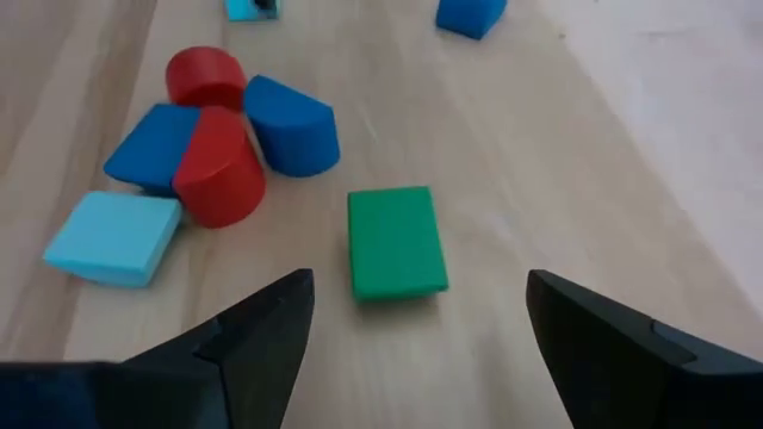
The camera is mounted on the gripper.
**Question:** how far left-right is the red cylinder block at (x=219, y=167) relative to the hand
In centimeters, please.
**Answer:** left: 6.7 cm

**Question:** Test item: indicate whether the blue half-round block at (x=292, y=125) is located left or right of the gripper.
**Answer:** left

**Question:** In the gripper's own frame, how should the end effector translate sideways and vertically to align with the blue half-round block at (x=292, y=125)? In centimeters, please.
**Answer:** left: 4.3 cm, up: 3.7 cm

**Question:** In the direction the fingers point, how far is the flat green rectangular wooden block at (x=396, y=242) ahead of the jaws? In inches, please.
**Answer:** 0.7 in

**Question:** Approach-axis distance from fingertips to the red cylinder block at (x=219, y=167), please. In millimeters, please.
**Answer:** 35 mm

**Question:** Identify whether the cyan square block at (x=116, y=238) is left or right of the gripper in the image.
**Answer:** left

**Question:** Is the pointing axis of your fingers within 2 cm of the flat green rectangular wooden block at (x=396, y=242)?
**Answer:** yes

